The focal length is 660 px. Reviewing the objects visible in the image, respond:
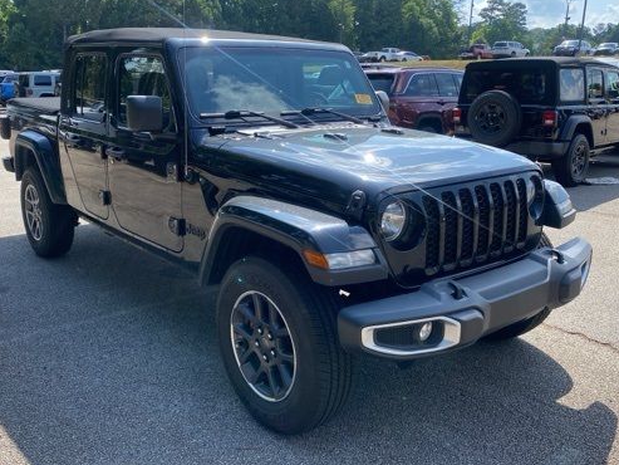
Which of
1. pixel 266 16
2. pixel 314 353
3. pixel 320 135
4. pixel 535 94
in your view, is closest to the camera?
pixel 314 353

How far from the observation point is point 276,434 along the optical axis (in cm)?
320

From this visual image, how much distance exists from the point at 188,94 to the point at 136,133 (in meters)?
0.57

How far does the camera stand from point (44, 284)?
5347mm

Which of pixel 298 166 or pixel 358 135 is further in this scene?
pixel 358 135

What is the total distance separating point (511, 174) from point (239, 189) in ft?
4.64

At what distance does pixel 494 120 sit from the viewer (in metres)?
9.10

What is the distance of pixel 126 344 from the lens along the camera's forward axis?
422 cm

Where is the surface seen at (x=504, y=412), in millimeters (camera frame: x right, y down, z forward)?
(1006, 931, 3428)

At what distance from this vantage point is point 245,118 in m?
3.91

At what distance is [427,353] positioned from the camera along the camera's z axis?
2.77 meters

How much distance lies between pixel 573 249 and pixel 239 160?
6.05 ft

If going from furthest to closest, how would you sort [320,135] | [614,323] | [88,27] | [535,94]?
[88,27], [535,94], [614,323], [320,135]

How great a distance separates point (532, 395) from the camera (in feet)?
11.9

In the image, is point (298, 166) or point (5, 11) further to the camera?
point (5, 11)

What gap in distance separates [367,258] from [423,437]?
3.36 ft

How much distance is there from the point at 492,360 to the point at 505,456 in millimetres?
1017

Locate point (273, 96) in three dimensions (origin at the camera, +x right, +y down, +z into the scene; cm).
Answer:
(-23, -86, 412)

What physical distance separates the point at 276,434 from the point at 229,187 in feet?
4.22

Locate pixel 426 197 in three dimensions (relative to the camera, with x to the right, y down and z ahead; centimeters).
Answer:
(53, -16, 300)

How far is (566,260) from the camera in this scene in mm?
3377

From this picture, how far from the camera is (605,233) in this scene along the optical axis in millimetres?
7114

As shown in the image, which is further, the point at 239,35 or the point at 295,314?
the point at 239,35
